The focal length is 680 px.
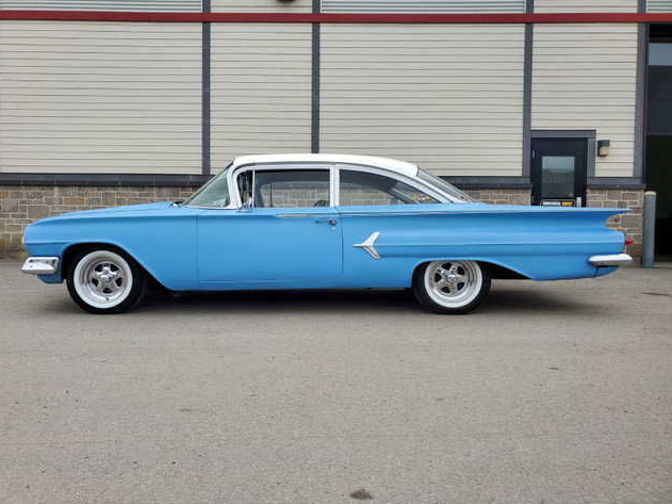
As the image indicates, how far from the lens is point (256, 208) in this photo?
627 centimetres

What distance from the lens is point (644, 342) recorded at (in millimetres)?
5177

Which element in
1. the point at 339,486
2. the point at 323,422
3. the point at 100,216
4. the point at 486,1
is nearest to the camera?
the point at 339,486

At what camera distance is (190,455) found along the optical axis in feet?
9.61

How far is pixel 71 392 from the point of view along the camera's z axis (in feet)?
12.6

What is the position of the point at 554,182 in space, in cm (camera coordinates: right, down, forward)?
(395, -125, 1238)

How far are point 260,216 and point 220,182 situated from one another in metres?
0.56

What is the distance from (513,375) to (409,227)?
224cm

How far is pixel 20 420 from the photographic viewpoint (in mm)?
3369

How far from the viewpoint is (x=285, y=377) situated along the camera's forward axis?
4.14m

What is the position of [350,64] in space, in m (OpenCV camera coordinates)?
(0.27, -3.35, 12.22)

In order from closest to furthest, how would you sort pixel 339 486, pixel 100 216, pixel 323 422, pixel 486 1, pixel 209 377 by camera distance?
pixel 339 486 → pixel 323 422 → pixel 209 377 → pixel 100 216 → pixel 486 1

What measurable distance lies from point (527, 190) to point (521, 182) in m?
0.19

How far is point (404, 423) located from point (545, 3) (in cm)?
1077

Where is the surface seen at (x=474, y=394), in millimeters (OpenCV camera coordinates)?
(769, 793, 3795)

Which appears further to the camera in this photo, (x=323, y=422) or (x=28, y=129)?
(x=28, y=129)

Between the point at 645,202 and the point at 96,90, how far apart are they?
9843mm

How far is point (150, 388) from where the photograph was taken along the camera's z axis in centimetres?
391

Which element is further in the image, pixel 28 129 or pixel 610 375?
pixel 28 129

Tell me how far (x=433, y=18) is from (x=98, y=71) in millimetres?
6054

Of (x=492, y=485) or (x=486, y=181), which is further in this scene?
(x=486, y=181)

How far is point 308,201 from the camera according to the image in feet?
21.0

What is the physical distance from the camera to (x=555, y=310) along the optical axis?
660cm
